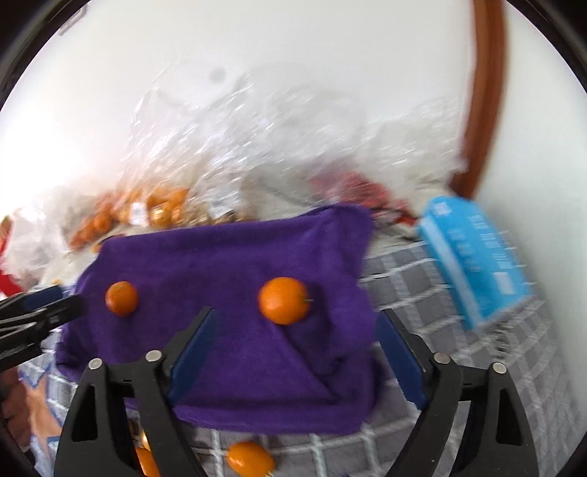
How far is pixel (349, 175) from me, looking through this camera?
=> 30.6 centimetres
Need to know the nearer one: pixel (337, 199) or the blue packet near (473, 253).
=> the blue packet near (473, 253)
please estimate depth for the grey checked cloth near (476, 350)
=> 15.9 centimetres
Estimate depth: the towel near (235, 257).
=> 26.0 centimetres
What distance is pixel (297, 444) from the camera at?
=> 13.0 centimetres
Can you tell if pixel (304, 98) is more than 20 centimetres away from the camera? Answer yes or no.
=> yes
